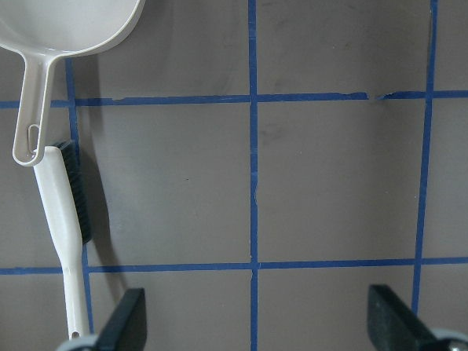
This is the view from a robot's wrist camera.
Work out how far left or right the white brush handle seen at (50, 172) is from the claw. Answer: left: 23.1 centimeters
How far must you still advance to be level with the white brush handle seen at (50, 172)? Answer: approximately 29.0 centimeters
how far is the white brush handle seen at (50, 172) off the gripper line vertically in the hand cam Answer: up: 1.9 centimeters
